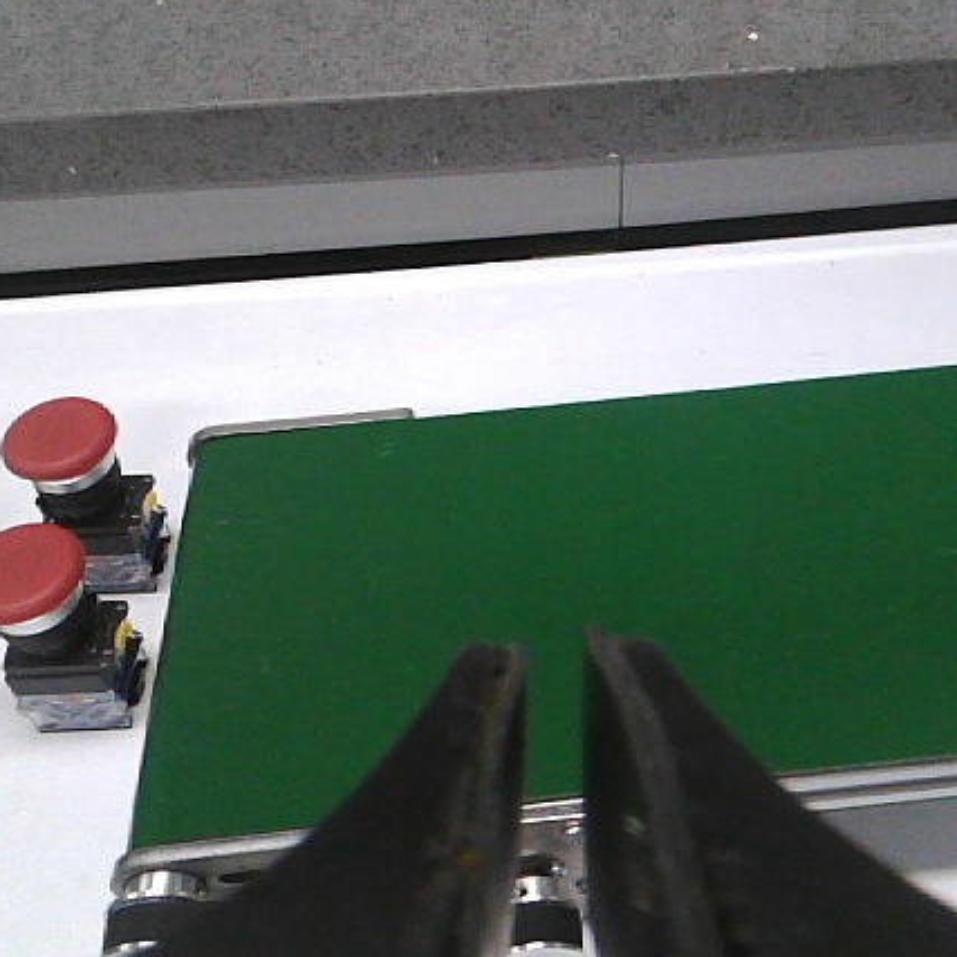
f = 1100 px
Prompt: Tell me if the red button seen at (61, 440) is wider than 20 mm. (Y/N)
Response: Y

